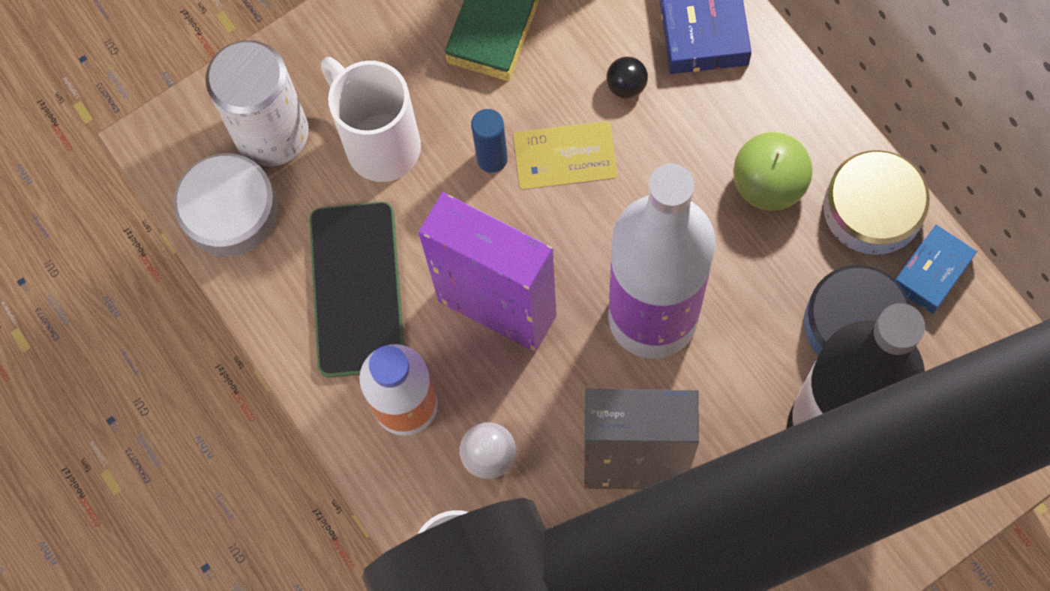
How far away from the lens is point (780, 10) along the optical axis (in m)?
1.719

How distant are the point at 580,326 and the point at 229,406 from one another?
0.853 metres

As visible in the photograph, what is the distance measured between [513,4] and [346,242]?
259mm

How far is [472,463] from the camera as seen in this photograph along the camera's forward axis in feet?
4.240

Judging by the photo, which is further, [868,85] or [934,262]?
[868,85]

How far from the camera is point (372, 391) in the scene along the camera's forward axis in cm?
124.9

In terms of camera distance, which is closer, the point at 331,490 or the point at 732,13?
the point at 732,13

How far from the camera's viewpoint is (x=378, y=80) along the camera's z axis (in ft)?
4.452

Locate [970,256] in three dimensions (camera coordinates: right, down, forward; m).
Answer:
(0.373, -0.033, 1.348)

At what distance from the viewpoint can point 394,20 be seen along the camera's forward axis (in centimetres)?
145.6

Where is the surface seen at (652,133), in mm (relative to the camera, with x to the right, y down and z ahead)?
(112, -142, 1414)

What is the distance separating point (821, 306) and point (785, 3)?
48.9 cm

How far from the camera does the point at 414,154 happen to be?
139.6 cm

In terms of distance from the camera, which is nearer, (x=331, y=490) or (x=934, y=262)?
(x=934, y=262)

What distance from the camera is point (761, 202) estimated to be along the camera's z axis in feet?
4.433

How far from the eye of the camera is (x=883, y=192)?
1.353 m

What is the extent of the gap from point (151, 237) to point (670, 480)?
1498mm
